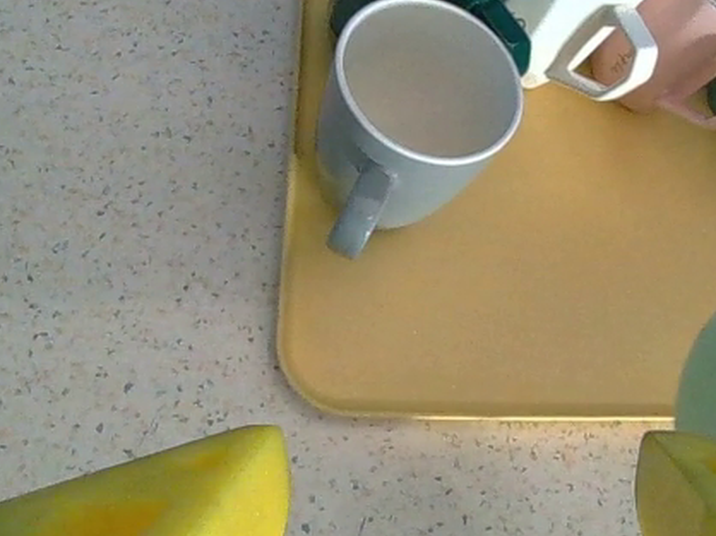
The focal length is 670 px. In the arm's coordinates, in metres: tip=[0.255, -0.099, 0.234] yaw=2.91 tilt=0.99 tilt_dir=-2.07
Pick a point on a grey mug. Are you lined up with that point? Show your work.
Grey mug: at (420, 119)
Where the gripper would land, going straight down: (266, 518)
Gap right in the image ≈ 0.034 m
Gap up in the image ≈ 0.155 m
Image right, in the arm's axes = (cos(yaw), sin(yaw)) = (cos(2.91), sin(2.91)) = (-0.973, 0.230)
Image up, in the arm's axes = (-sin(yaw), cos(yaw)) = (-0.230, -0.973)
Move = gap right * image right + gap up * image up = 0.034 * (-0.973, 0.230) + 0.155 * (-0.230, -0.973) = (-0.069, -0.143) m
Goal = tip + move = (0.255, -0.099) + (-0.069, -0.143) = (0.186, -0.242) m
Distance to move = sqrt((-0.069)^2 + (-0.143)^2) = 0.159 m
Lined up (within 0.02 m)? 0.159 >= 0.02, so no
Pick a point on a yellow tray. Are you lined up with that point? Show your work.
Yellow tray: at (590, 291)
Where the gripper would land, going straight down: (266, 518)
Gap right in the image ≈ 0.163 m
Gap up in the image ≈ 0.122 m
Image right, in the arm's axes = (cos(yaw), sin(yaw)) = (cos(2.91), sin(2.91)) = (-0.973, 0.230)
Image up, in the arm's axes = (-sin(yaw), cos(yaw)) = (-0.230, -0.973)
Move = gap right * image right + gap up * image up = 0.163 * (-0.973, 0.230) + 0.122 * (-0.230, -0.973) = (-0.187, -0.081) m
Goal = tip + move = (0.255, -0.099) + (-0.187, -0.081) = (0.068, -0.180) m
Distance to move = sqrt((-0.187)^2 + (-0.081)^2) = 0.204 m
Lined up (within 0.02 m)? 0.204 >= 0.02, so no
